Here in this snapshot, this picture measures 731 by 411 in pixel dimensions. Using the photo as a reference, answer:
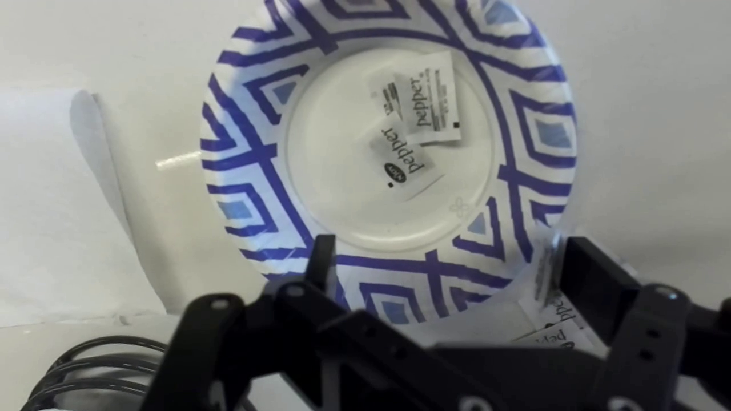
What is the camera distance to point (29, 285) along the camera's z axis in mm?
255

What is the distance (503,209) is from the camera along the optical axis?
7.23 inches

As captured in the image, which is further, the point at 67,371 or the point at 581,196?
the point at 67,371

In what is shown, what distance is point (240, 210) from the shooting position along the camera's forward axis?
0.18 meters

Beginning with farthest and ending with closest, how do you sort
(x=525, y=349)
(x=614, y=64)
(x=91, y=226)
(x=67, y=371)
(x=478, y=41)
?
(x=67, y=371) > (x=91, y=226) > (x=614, y=64) > (x=478, y=41) > (x=525, y=349)

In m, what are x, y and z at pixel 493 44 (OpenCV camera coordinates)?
(0.045, -0.058, 0.150)

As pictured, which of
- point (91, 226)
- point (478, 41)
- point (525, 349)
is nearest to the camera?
point (525, 349)

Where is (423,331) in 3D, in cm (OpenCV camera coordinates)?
(3.1, 7.1, 23.7)

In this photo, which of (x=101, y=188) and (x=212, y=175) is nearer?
(x=212, y=175)

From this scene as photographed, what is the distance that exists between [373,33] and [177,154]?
4.64 inches

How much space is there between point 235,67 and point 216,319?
0.10m

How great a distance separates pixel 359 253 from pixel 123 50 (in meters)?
0.15

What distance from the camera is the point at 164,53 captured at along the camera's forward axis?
197mm

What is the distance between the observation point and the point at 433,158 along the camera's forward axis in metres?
0.20

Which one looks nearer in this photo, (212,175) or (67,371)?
(212,175)

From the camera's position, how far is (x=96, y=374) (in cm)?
27.2

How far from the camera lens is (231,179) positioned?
0.18m

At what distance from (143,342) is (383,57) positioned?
224 mm

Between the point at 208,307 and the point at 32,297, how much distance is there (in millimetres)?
230

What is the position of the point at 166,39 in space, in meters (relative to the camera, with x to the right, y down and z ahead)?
(-0.094, -0.078, 0.195)

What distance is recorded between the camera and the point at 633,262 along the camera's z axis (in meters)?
0.21

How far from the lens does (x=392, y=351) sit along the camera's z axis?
8.5 cm

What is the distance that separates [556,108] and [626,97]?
0.175 feet
